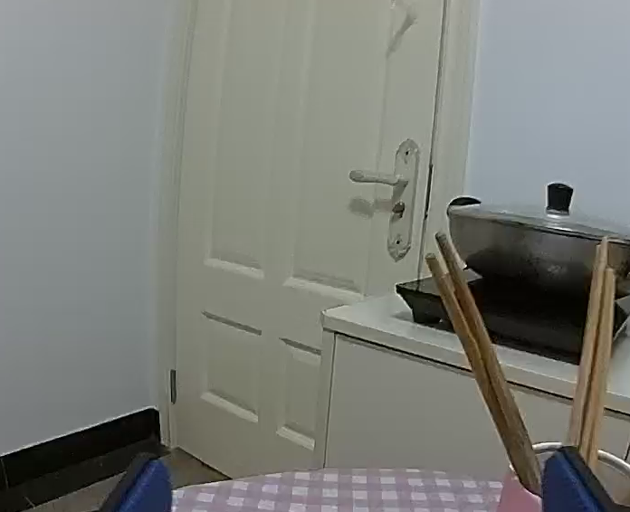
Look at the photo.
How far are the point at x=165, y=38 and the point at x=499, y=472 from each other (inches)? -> Estimated: 60.2in.
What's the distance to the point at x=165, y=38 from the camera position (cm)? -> About 159.3cm from the camera.
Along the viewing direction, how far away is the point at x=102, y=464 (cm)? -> 158.9cm or so.
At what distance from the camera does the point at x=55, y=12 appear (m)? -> It's about 1.315m away.
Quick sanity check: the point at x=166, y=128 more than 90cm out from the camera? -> Yes
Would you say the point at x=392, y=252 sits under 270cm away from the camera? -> Yes
